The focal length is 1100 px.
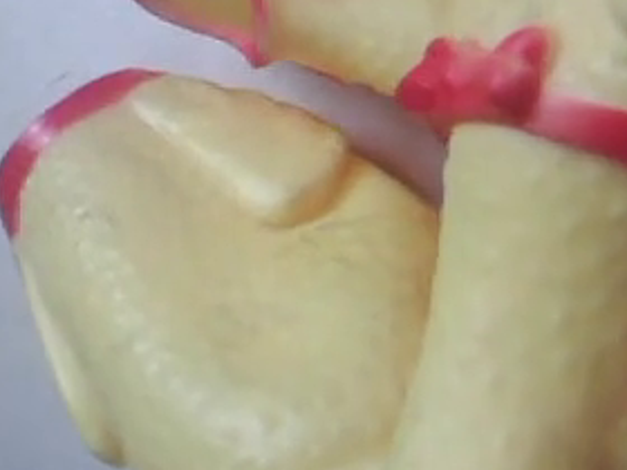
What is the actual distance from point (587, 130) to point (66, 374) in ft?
0.426

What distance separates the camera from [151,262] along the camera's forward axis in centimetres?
20.9

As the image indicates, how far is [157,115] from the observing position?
0.747 ft

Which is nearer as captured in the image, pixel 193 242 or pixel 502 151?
pixel 502 151

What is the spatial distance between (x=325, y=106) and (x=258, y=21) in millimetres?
48

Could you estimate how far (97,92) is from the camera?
0.769 feet

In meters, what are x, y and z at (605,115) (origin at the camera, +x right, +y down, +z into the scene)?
(0.036, -0.015, 0.135)

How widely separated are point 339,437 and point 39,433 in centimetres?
13.3

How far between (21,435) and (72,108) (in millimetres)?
102

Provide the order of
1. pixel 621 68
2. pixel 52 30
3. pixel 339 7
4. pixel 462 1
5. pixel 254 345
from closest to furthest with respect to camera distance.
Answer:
pixel 621 68, pixel 462 1, pixel 254 345, pixel 339 7, pixel 52 30

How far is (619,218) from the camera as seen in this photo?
0.140 meters

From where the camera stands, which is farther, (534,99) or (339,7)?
(339,7)

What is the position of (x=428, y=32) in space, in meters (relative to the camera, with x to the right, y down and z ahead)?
(0.022, -0.039, 0.210)

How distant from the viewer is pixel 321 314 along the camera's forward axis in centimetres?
19.3

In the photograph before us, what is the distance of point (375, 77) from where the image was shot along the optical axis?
0.709ft

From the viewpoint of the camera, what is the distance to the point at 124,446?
213mm

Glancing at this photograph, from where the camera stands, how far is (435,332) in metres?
0.153

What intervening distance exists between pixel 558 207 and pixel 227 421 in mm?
76

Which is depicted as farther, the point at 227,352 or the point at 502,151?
the point at 227,352

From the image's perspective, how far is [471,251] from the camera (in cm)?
14.9

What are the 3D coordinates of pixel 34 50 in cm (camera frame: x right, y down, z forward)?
(-7.2, -4.8, 29.5)

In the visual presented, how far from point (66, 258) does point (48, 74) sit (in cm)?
8.9

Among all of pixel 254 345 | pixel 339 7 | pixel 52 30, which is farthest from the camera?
pixel 52 30
